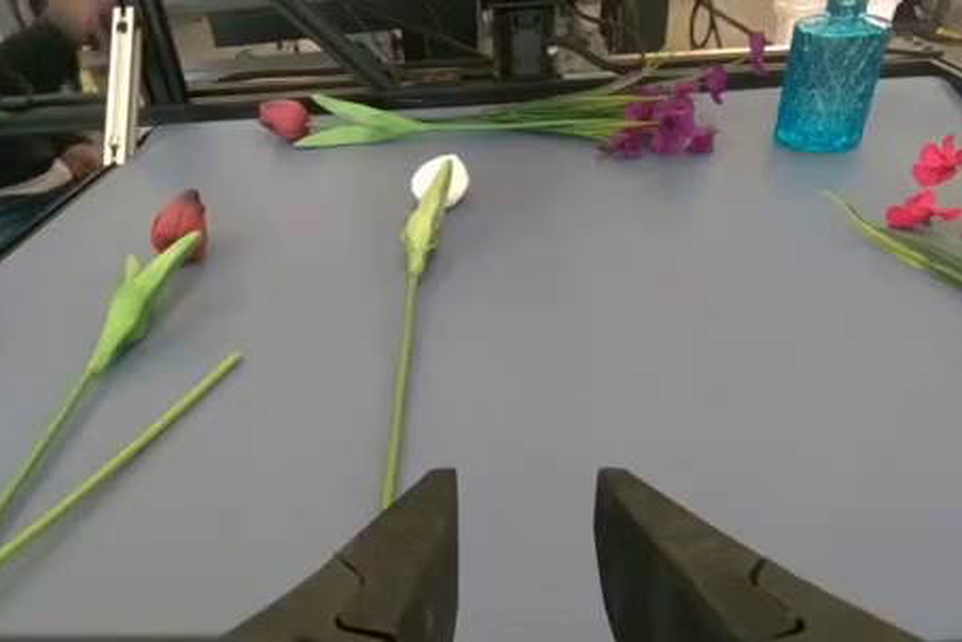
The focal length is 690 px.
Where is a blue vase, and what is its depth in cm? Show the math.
Pixel: (840, 43)
Opposite edges: (788, 66), (876, 84)
Span in pixels = sqrt((876 - 788)**2 + (84 - 66)**2) = 90 px
Real span ~ 6.1 cm
Distance from the camera = focal length * real span / span in pixels = 690 * 6.1 / 90 = 46.8 cm
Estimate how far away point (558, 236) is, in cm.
42.4
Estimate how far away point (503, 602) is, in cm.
22.0
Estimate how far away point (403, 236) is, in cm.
43.6
